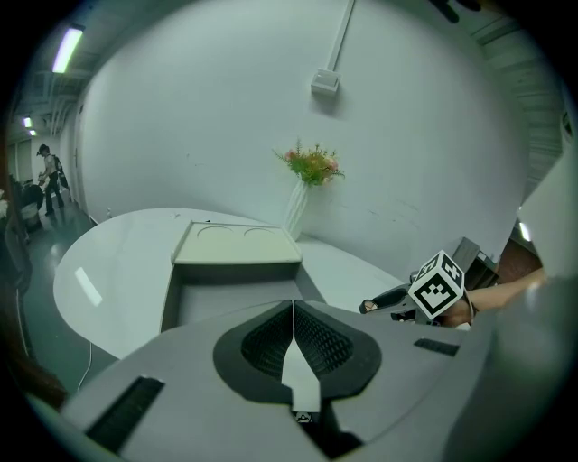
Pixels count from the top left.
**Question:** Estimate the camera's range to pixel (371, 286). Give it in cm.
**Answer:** 37.3

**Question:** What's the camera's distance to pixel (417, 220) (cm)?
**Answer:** 48.5

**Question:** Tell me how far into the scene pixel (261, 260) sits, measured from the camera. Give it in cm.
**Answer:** 25.0

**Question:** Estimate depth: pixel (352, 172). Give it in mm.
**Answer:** 456

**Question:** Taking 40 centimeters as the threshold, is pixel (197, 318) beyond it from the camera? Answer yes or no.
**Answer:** No.

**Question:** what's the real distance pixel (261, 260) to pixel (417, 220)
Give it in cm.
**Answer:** 67.7

